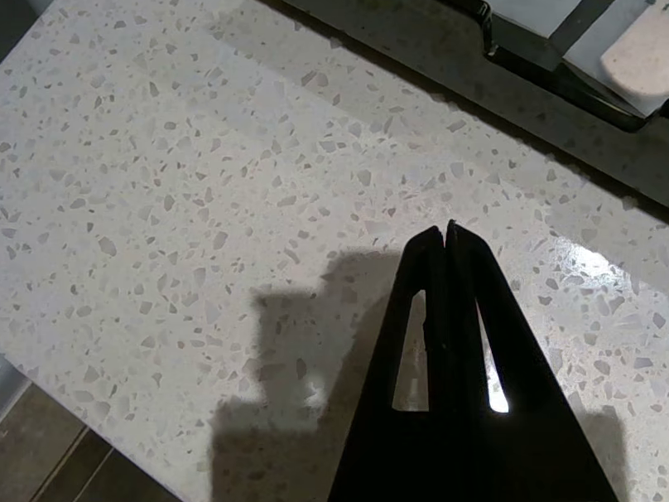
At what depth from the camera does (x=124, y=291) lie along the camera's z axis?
175 millimetres

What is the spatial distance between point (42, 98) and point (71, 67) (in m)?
0.01

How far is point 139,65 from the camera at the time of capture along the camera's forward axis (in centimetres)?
19.4

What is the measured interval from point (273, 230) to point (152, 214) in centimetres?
4.0

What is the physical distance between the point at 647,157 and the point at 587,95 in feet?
0.07

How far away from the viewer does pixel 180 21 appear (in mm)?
195

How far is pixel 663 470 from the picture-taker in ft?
0.44

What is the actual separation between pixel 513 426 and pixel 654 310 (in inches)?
3.81

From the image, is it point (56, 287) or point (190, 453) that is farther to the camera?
point (56, 287)

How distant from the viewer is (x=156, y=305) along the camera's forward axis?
172 millimetres

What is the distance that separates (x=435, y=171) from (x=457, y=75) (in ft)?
0.09

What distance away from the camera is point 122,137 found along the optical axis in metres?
0.19

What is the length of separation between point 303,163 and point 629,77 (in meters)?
0.10

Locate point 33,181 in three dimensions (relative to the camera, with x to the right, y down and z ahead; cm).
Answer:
(-9.8, -2.3, 19.1)

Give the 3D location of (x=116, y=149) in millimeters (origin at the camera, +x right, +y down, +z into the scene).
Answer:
(-71, -33, 188)

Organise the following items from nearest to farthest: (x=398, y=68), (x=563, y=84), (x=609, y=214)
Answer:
(x=563, y=84) < (x=609, y=214) < (x=398, y=68)

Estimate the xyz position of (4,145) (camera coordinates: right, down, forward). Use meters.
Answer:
(-0.109, -0.035, 0.196)

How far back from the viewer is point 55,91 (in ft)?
0.65

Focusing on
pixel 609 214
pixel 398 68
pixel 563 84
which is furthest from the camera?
pixel 398 68

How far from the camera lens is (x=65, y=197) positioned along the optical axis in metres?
0.19

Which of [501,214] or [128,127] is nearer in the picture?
[501,214]

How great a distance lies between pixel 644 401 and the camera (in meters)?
0.14
